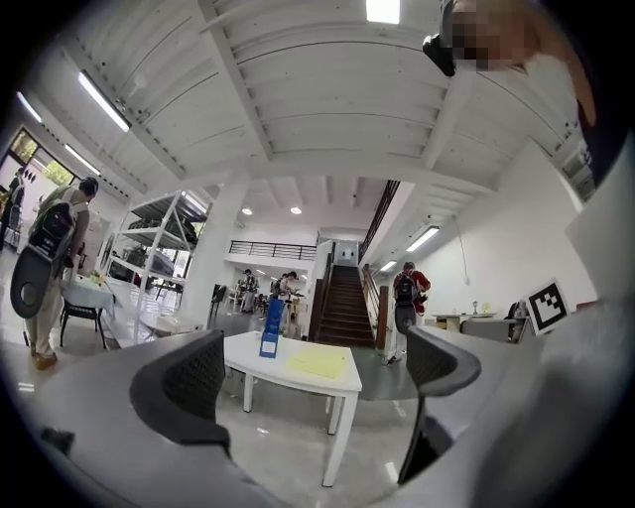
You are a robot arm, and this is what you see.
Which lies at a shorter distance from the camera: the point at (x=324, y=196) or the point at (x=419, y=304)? The point at (x=419, y=304).
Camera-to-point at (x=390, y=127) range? Approx. 1.3 m.
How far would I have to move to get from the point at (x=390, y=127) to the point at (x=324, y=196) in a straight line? Approx. 7.0 m.
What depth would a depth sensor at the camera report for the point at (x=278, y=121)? Approx. 1.4 m.
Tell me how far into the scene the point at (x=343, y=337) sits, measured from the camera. Approx. 2.9 m.
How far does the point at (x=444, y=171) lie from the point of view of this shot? Approx. 1.4 m.
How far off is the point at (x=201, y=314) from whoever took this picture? Approx. 1.3 m.
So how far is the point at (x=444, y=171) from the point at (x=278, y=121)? Approx. 2.1 m.
